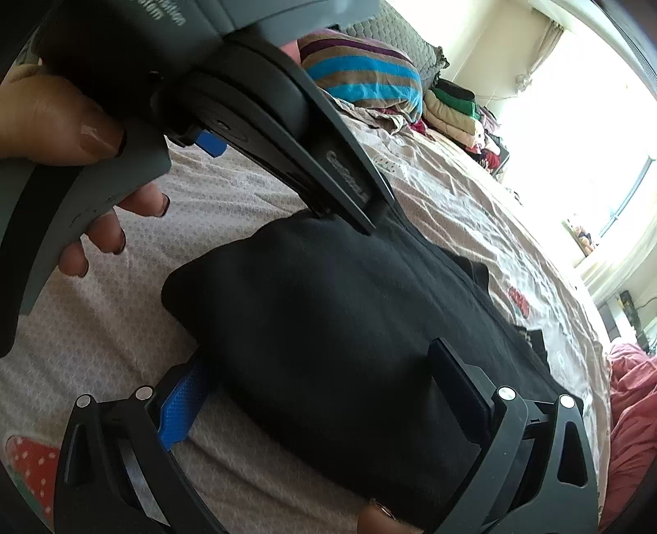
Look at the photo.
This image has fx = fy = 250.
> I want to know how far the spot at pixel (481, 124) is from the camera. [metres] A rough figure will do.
1.36 m
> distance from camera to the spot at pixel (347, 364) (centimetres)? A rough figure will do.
10 cm
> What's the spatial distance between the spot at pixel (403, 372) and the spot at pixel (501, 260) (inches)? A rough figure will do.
14 in
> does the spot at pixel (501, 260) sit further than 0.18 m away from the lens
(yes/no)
Yes
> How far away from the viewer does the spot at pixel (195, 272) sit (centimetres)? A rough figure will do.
10 cm
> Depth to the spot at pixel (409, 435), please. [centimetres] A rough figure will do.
8 cm
